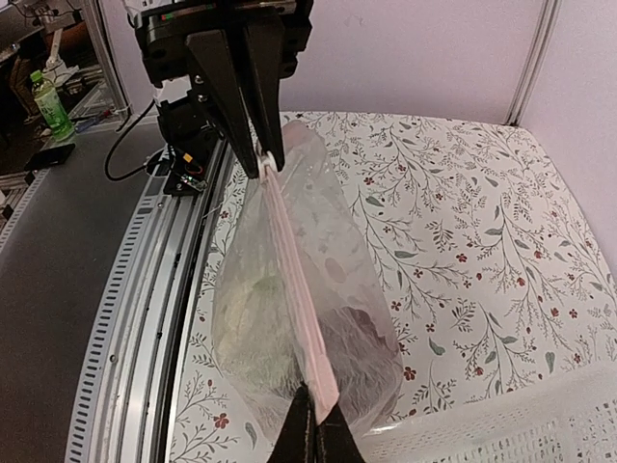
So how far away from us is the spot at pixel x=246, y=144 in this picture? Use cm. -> 15.5 cm
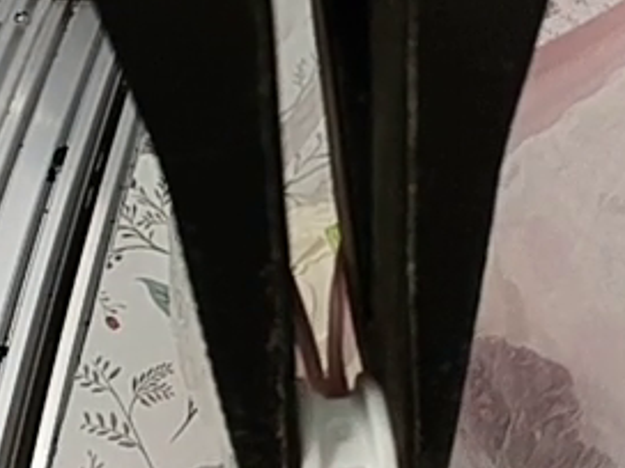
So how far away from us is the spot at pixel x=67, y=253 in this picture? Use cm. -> 42.5 cm
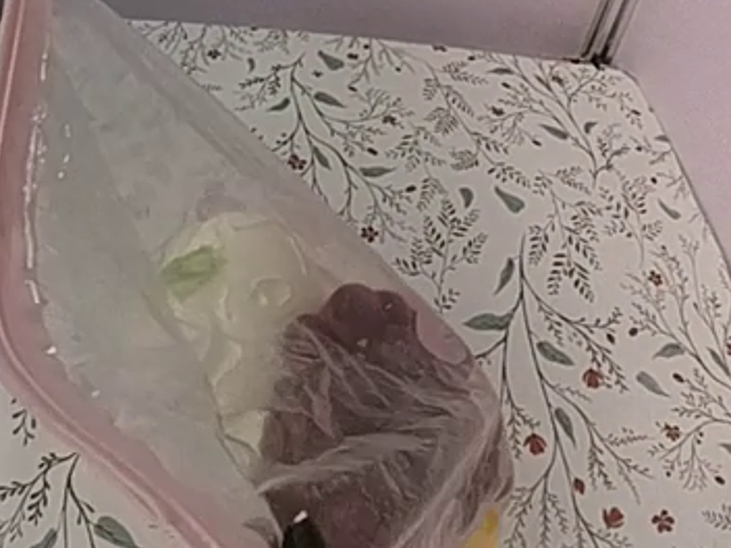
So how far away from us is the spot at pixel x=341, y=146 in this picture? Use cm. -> 59.5 cm
